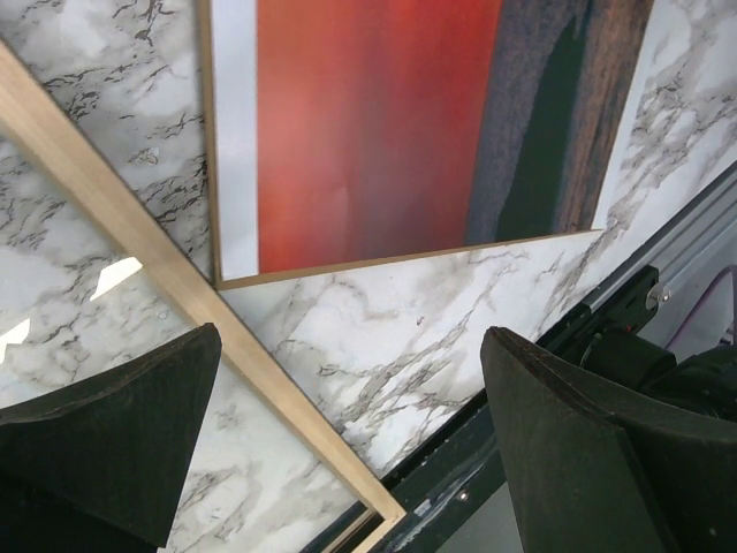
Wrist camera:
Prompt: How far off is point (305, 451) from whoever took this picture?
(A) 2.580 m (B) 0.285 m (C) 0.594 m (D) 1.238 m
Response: (B)

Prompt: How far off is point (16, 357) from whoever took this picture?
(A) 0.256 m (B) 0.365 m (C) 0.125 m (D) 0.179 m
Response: (D)

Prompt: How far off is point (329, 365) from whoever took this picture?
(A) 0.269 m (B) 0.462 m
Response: (A)

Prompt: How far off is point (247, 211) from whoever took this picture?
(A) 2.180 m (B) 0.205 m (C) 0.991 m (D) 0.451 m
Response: (B)

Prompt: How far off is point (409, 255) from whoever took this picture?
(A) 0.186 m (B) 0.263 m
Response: (B)

